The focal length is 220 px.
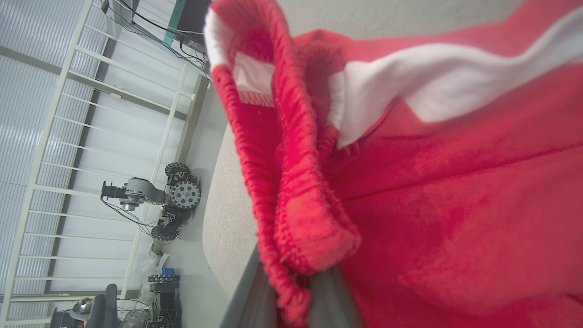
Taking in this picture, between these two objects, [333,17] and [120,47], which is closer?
[333,17]

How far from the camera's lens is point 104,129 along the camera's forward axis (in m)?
1.866

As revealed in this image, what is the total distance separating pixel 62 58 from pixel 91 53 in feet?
0.663

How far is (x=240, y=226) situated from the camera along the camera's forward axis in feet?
1.002

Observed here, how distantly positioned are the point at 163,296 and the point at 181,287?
13.5 cm

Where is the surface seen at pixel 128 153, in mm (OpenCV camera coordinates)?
(-1459, -262, 1988)

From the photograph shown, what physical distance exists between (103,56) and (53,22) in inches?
14.68

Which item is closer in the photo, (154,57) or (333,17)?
(333,17)

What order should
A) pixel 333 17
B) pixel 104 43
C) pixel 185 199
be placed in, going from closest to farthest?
pixel 333 17
pixel 185 199
pixel 104 43

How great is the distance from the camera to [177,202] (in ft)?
4.819

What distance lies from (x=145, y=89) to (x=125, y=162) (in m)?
0.676

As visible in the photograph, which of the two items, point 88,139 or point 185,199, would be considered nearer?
point 185,199

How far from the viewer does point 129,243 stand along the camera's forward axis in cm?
209.1

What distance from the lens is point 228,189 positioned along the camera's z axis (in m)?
0.383

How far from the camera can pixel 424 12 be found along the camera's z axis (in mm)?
145

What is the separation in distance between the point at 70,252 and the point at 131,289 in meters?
0.623

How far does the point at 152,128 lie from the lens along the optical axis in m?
2.038

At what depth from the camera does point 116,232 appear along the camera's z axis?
2025 mm

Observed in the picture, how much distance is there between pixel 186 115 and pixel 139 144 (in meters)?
0.489

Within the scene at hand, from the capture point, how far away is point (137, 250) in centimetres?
208.3

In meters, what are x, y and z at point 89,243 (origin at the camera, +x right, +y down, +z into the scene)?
(-1.792, 0.541, 1.938)

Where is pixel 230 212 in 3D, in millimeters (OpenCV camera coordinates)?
(-95, 47, 355)

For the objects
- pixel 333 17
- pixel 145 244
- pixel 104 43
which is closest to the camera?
pixel 333 17
